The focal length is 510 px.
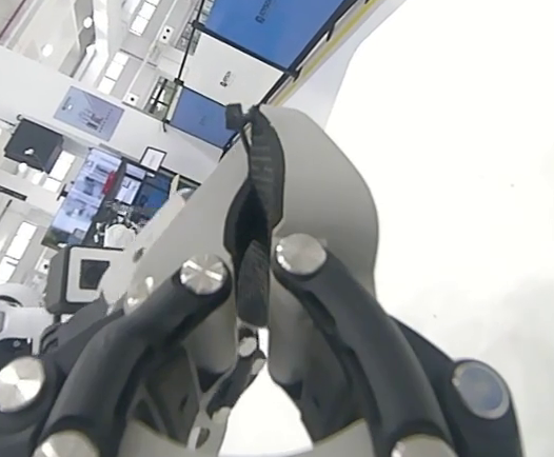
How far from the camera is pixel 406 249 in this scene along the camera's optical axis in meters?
0.362

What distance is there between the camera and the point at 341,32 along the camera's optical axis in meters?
3.234

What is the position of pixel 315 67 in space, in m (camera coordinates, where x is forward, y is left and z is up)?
(3.562, -0.322, 1.270)

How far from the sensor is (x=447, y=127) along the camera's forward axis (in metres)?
0.366

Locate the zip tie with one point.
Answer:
[235, 113]

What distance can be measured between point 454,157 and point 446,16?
0.595ft

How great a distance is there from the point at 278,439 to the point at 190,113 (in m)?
5.348

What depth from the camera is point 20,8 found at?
5.942m

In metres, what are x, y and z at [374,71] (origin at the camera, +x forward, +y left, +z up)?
(0.566, -0.123, 0.197)

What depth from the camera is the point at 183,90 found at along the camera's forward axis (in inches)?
197.50

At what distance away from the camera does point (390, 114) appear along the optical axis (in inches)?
18.80

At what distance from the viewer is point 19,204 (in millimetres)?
6567

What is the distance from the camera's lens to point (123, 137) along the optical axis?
5.244 m
